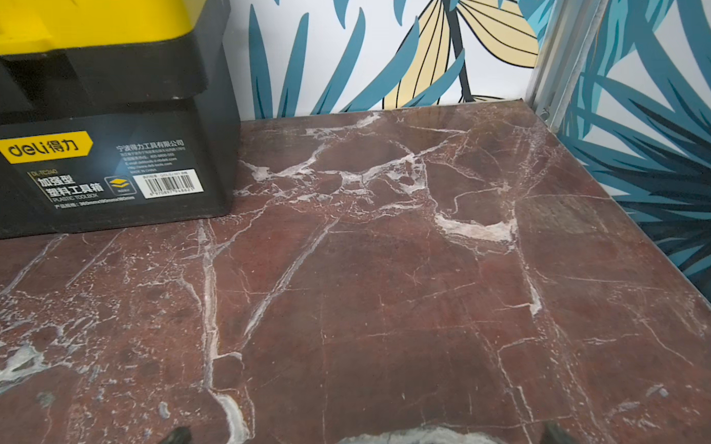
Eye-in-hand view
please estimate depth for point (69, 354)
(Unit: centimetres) 21.0 cm
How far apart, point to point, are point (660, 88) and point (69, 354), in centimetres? 50.1 cm
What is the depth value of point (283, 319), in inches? 8.8 in
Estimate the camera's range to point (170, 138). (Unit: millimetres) 233 mm
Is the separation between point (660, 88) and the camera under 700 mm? yes
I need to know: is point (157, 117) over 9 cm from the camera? yes
